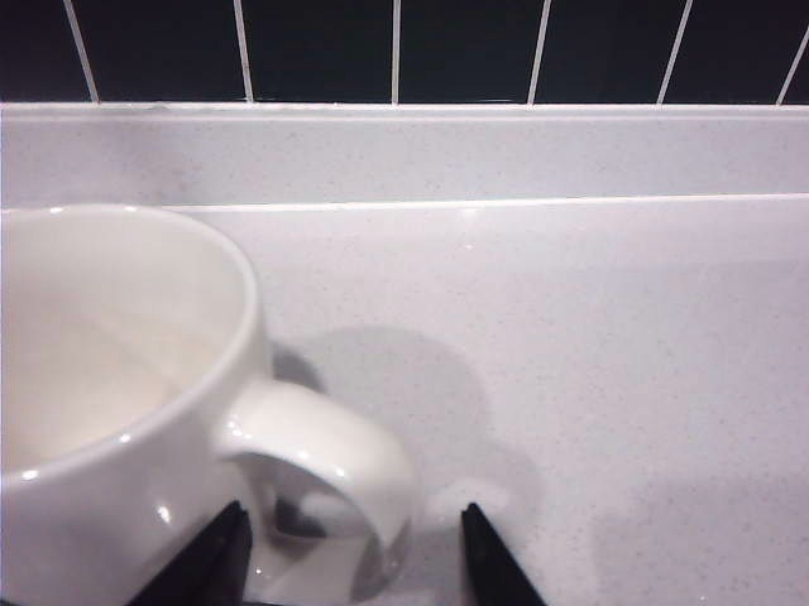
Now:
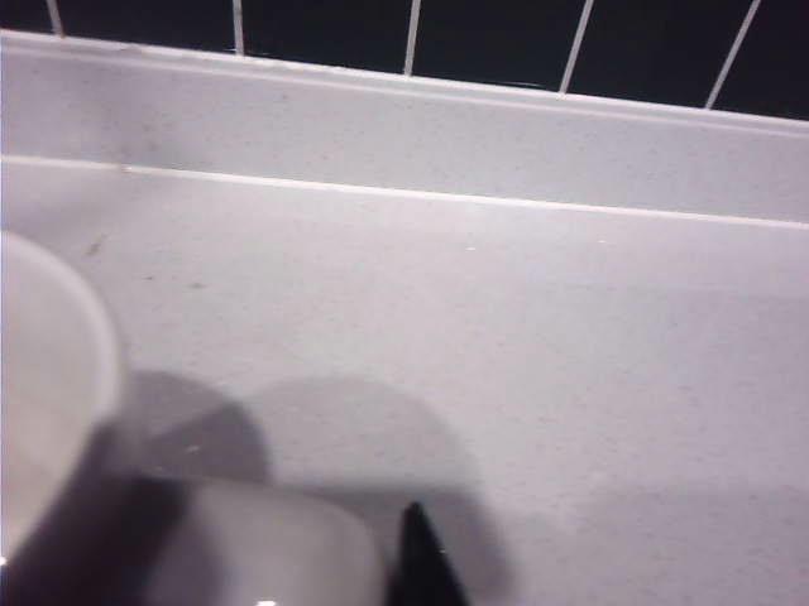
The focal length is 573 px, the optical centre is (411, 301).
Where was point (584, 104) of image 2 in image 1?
[551, 111]
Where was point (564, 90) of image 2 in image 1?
[531, 102]
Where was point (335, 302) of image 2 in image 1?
[356, 301]
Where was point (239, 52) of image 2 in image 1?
[250, 100]
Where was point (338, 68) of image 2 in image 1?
[335, 105]
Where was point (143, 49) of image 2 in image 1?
[168, 106]
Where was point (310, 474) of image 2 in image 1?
hidden
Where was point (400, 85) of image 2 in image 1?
[389, 113]
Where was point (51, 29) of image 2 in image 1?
[89, 98]
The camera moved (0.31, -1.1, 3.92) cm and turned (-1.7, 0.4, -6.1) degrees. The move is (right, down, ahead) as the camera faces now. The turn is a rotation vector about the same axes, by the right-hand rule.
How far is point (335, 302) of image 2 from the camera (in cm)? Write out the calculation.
In image 1: (356, 301)
Lens distortion: small
Without the rotation = (356, 301) rotated by (1.7, -0.4, 6.1) degrees = (353, 278)
Disparity in y = 278 - 302 = -24 px
Pixels from centre = 278 - 301 = -23 px
Depth = (focal length * move down - pixels from centre * move ahead) / disparity = (573 * (-1.1) - (-23) * 3.92) / (-24) = (-630.3 - (-90.16)) / (-24) = -540.14 / (-24) = 22.5 cm
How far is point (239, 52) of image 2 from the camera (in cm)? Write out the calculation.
In image 1: (250, 100)
Lens distortion: small
Without the rotation = (250, 100) rotated by (1.7, -0.4, 6.1) degrees = (267, 64)
Disparity in x = 267 - 239 = 28 px
Pixels from centre = 267 - 411 = -144 px
Depth = (focal length * move right - pixels from centre * move ahead) / disparity = (573 * 0.31 - (-144) * 3.92) / 28 = (177.63 - (-564.48)) / 28 = 742.11 / 28 = 26.5 cm
